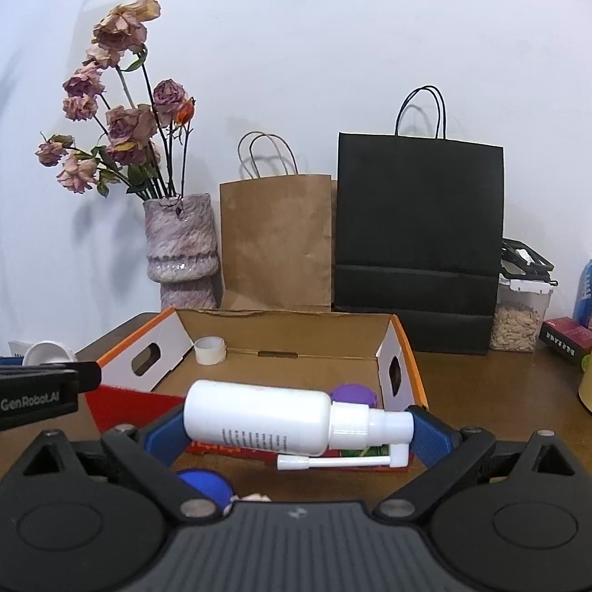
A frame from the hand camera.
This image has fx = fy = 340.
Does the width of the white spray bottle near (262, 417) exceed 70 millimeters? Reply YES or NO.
NO.
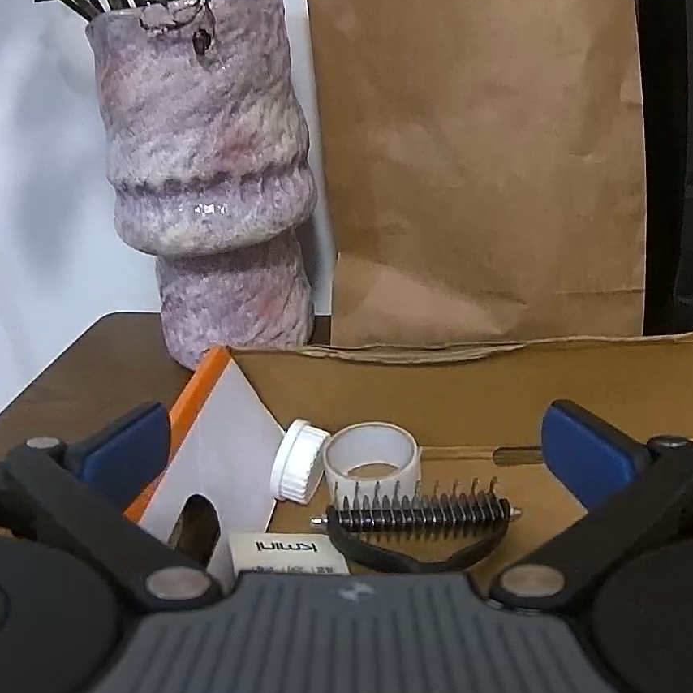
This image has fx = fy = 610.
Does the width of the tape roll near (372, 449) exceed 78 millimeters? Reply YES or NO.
NO.
